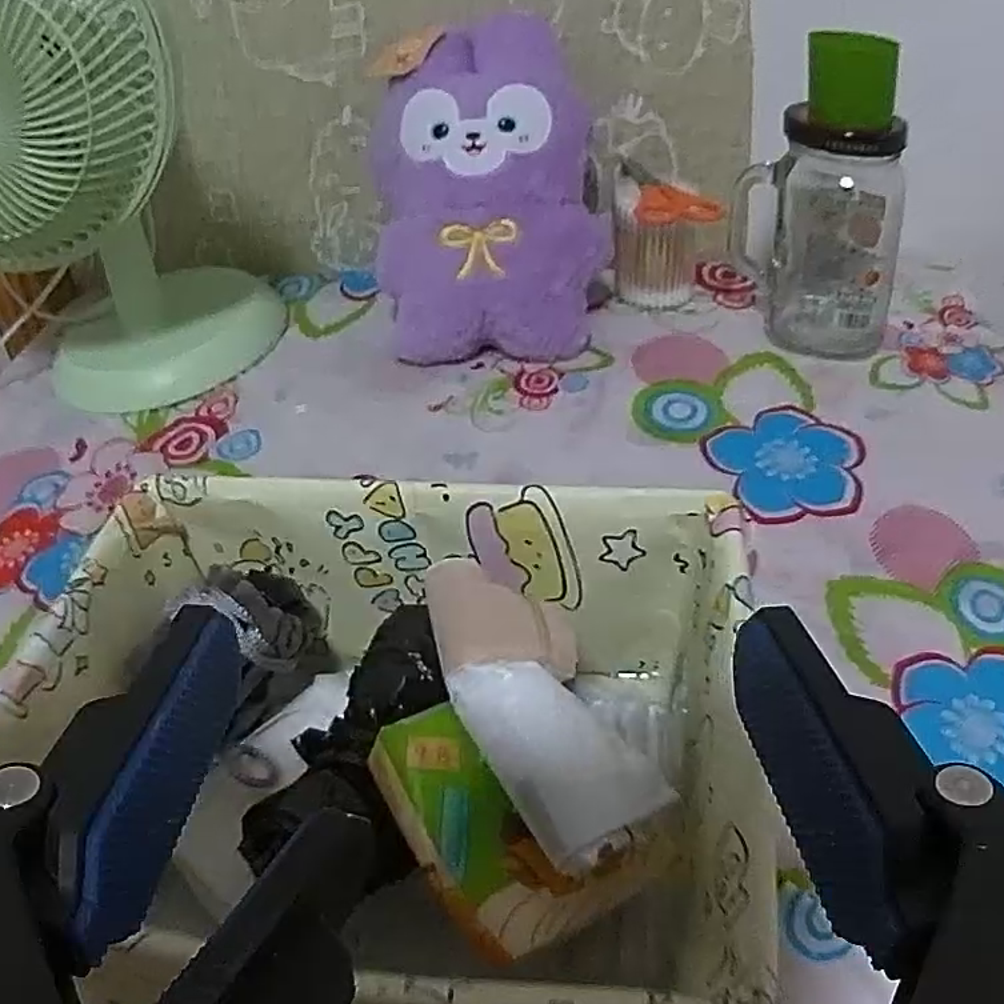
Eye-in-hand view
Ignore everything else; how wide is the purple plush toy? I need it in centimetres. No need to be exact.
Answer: 12 centimetres
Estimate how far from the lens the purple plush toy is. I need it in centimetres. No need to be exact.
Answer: 46 centimetres
